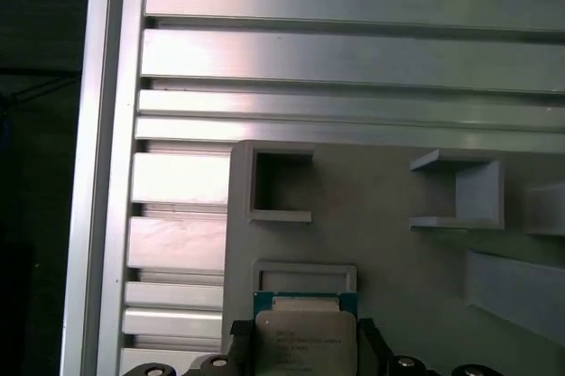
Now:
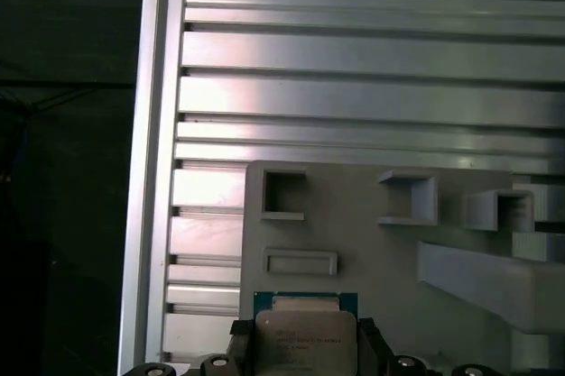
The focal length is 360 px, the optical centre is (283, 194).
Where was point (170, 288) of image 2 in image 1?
[128, 313]
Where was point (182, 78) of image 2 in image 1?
[147, 32]
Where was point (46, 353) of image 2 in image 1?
[27, 362]
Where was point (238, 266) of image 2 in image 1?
[220, 284]
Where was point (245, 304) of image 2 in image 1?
[228, 337]
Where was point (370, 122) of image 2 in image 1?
[399, 90]
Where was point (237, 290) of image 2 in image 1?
[217, 316]
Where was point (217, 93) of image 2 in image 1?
[193, 51]
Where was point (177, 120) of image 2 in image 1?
[139, 87]
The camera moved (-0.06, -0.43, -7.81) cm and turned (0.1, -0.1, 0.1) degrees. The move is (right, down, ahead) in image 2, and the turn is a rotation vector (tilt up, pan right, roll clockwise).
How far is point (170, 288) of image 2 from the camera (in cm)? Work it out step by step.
In image 1: (128, 313)
Lens distortion: small
Without the rotation = (128, 313) rotated by (-0.1, 0.1, -0.1) degrees = (129, 314)
Parallax in x = 129 − 170 = -41 px
Pixels from centre = 129 − 283 = -154 px
Depth = (focal length × move right − pixels from centre × move ahead) / parallax = (360 × (-0.06) − (-154) × (-7.81)) / (-41) = (-21.6 − 1202.74) / (-41) = -1224.34 / (-41) = 29.9 cm
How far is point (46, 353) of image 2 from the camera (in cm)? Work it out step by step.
In image 1: (27, 362)
Lens distortion: small
Without the rotation = (27, 362) rotated by (-0.1, 0.1, -0.1) degrees = (28, 363)
Parallax in x = 28 − 46 = -18 px
Pixels from centre = 28 − 283 = -255 px
Depth = (focal length × move right − pixels from centre × move ahead) / parallax = (360 × (-0.06) − (-255) × (-7.81)) / (-18) = (-21.6 − 1991.55) / (-18) = -2013.15 / (-18) = 111.8 cm
